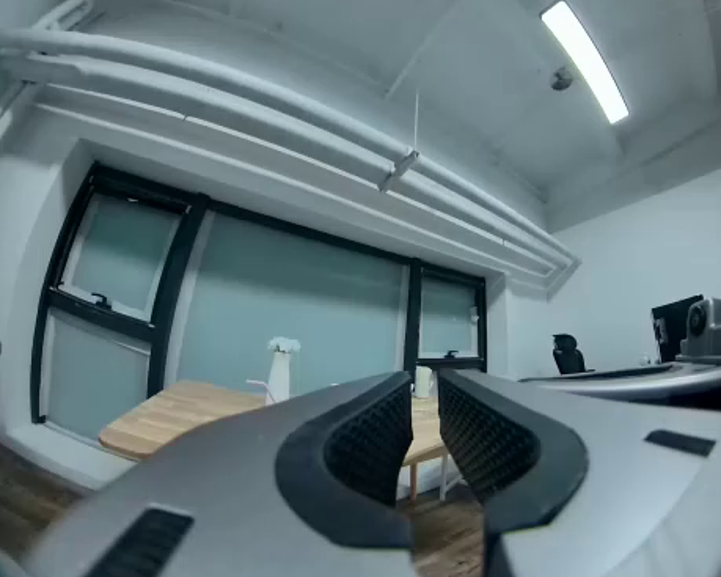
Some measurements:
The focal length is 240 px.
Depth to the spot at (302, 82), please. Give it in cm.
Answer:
~137.5 centimeters
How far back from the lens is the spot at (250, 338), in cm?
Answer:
~149.6 centimeters
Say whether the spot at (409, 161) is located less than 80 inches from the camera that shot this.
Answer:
Yes
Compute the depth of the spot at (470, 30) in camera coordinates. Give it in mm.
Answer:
~1033 millimeters
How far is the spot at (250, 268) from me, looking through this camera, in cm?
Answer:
~155.5 centimeters
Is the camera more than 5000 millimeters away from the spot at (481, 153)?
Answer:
No
